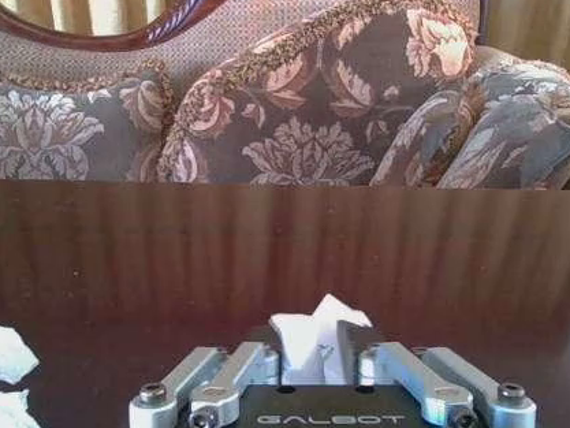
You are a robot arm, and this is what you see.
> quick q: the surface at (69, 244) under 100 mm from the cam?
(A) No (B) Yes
(A) No
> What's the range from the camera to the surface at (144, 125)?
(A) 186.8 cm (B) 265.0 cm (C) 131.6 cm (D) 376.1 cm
(C) 131.6 cm
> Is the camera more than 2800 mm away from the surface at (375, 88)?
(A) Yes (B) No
(B) No
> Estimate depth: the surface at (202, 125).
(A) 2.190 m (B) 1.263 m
(B) 1.263 m
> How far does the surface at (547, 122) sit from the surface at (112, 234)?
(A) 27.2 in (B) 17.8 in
(A) 27.2 in
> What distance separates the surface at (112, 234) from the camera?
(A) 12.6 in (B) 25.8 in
(A) 12.6 in
